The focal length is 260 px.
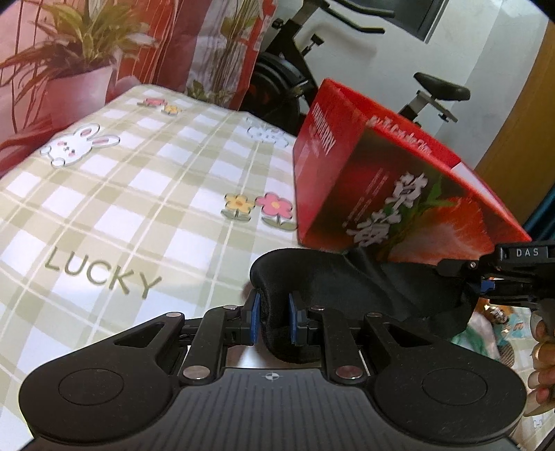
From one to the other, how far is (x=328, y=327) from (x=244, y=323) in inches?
1.32

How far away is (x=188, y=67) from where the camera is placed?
523 mm

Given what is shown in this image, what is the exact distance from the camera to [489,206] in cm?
19.0

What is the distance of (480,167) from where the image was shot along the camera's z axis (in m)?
0.622

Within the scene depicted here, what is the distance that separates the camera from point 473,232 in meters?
0.213

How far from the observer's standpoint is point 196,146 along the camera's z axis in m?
0.300

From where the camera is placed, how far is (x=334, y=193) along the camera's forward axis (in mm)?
200

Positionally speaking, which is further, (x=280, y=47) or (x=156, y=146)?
(x=280, y=47)

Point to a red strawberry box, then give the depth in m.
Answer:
(381, 180), 0.187 m

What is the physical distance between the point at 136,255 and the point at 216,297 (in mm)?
67

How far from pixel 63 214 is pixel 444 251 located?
1.207 feet

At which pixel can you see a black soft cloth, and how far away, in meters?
(347,288), 0.187 meters

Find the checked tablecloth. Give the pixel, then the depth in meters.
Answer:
(121, 194), 0.204 meters

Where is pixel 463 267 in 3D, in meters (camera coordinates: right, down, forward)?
(0.170, 0.029, 0.184)

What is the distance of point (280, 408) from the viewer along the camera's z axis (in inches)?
1.85

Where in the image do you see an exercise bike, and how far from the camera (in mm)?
(295, 73), 886 mm

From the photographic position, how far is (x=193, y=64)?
0.531 metres

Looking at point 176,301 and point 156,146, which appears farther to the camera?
point 156,146

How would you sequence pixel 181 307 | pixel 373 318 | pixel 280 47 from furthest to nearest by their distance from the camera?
pixel 280 47
pixel 181 307
pixel 373 318

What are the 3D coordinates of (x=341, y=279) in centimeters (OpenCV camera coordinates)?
(5.2, 3.4, 19.1)

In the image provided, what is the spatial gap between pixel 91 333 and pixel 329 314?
5.41 inches
